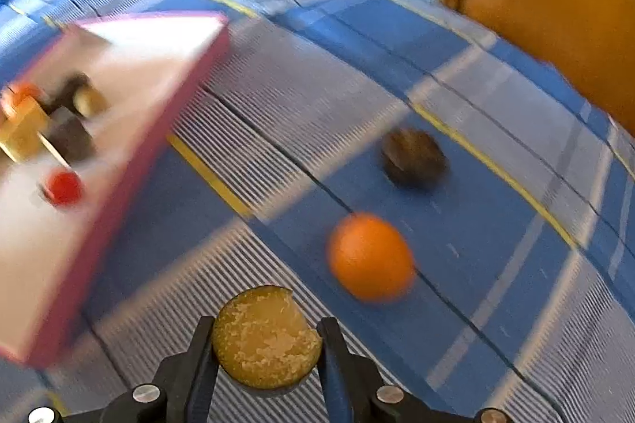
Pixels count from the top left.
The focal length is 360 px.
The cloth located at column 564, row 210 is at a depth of twenty centimetres.
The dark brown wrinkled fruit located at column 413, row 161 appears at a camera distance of twenty centimetres.
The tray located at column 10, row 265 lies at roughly twenty centimetres from the camera.
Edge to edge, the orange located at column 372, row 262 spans five centimetres.
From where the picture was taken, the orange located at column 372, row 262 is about sixteen centimetres away.
